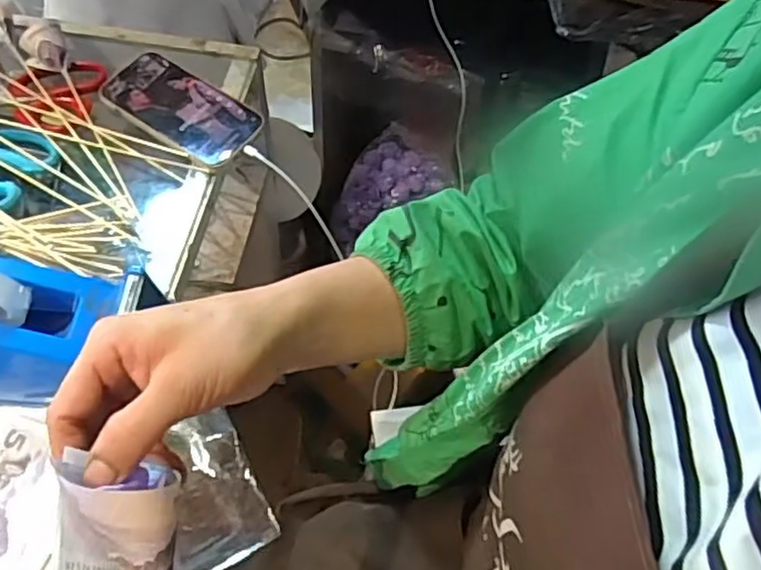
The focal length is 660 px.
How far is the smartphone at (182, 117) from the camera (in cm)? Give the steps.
Opposite edges: (116, 73), (243, 150)
True size across the line of sight ≈ 13.4 cm
Apparent size = √((243 - 116)² + (150 - 73)²) = 149 px
Depth = focal length · true size / apparent size = 660 · 13.4 / 149 = 59.4 cm
